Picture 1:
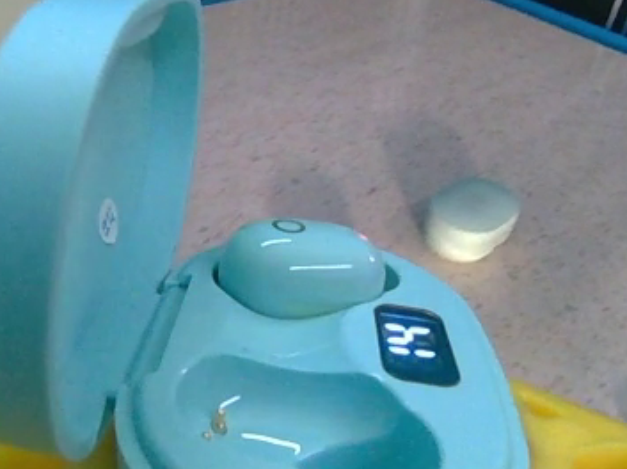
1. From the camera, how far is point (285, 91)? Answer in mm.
About 503 millimetres
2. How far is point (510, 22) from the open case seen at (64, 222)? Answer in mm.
About 714 millimetres
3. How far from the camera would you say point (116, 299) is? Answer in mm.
About 80 millimetres
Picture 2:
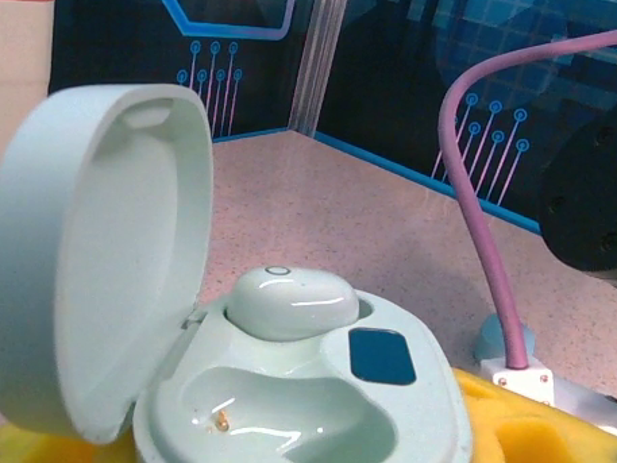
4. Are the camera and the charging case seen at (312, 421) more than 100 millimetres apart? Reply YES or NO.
NO
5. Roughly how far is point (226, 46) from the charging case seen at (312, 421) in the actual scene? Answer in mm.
About 734 millimetres
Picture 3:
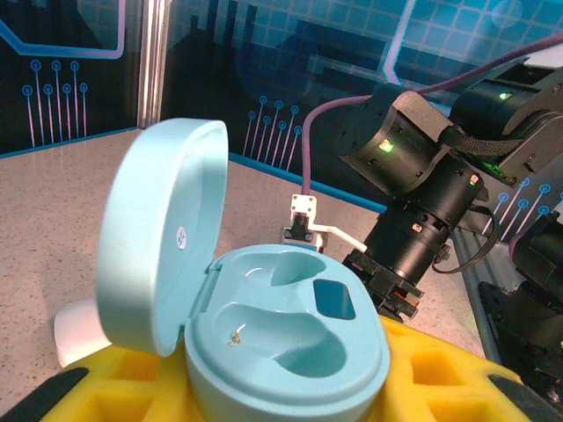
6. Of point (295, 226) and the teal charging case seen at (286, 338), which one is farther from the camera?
Point (295, 226)
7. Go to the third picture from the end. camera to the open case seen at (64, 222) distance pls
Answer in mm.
About 48 millimetres
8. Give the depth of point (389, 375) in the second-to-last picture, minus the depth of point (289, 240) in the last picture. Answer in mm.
-231 millimetres
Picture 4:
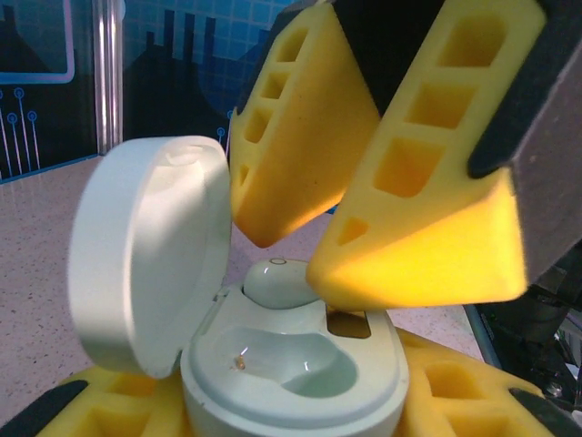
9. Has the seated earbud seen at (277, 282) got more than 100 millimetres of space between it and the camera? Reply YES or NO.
NO
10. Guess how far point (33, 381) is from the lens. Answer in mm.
About 264 millimetres
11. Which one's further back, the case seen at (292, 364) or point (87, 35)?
Point (87, 35)
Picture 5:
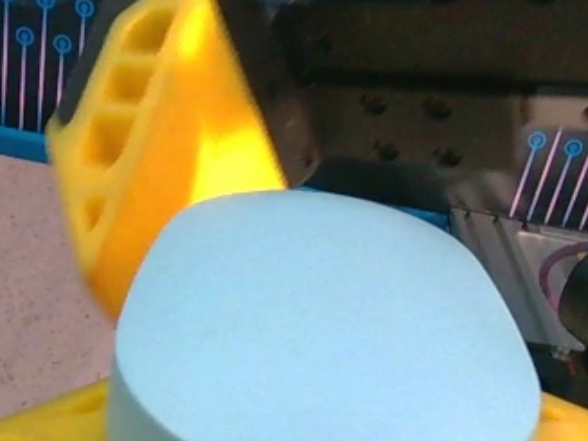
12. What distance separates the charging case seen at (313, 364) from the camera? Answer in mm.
About 59 millimetres
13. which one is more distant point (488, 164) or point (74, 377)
Point (74, 377)
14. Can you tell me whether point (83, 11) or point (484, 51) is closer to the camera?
Point (484, 51)
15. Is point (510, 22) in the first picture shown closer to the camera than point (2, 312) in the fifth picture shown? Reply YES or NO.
NO
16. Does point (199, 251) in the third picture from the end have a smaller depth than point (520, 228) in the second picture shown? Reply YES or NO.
YES
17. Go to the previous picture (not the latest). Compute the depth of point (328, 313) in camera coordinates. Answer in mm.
About 74 millimetres
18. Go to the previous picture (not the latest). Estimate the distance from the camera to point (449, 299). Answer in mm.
About 66 millimetres
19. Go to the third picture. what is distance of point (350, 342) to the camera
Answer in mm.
About 62 millimetres
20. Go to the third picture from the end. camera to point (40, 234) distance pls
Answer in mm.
About 381 millimetres
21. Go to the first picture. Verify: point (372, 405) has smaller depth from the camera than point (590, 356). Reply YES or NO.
YES
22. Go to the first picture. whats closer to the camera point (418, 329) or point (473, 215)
Point (418, 329)
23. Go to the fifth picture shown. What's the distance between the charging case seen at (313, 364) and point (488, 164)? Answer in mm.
About 113 millimetres
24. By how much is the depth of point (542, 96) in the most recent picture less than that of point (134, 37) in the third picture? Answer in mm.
571 millimetres
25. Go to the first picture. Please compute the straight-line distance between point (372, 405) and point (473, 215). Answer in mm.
About 307 millimetres
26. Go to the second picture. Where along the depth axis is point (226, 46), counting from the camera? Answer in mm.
About 730 millimetres
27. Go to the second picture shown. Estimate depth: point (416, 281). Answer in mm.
About 512 millimetres
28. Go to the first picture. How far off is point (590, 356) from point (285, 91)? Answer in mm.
About 280 millimetres
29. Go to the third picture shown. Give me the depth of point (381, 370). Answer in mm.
About 59 millimetres
